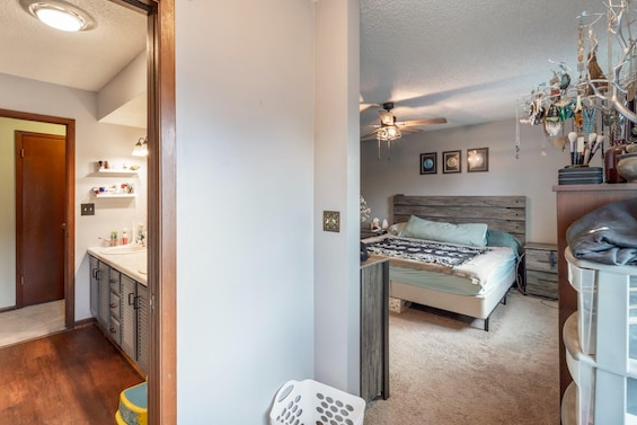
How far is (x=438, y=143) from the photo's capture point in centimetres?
510

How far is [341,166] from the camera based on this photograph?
1.61m

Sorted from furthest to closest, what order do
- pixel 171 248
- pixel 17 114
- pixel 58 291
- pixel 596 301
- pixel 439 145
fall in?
pixel 439 145, pixel 58 291, pixel 17 114, pixel 171 248, pixel 596 301

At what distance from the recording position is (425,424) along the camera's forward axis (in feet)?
6.03

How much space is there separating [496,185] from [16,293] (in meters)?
6.38

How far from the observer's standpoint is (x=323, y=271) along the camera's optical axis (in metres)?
1.70

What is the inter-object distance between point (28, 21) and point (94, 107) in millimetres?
1334

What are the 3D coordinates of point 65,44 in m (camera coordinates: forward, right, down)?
(2.10, -1.79, -1.19)

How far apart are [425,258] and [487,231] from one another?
62.0 inches

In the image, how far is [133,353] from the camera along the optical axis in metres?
2.21

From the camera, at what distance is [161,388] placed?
113 cm

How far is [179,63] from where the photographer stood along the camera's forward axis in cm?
116

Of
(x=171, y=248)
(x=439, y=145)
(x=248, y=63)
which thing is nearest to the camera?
(x=171, y=248)

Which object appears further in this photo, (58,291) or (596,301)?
(58,291)

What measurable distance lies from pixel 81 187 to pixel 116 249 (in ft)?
2.39

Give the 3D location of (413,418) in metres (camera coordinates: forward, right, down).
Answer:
(1.88, 0.56, 1.23)

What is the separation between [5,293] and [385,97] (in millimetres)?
4831

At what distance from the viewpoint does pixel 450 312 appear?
11.6 feet

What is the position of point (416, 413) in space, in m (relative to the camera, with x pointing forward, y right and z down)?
(1.93, 0.60, 1.23)

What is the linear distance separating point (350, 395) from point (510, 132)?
14.4 feet

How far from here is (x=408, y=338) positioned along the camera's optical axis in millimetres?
2922

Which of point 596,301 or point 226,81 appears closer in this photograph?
point 596,301
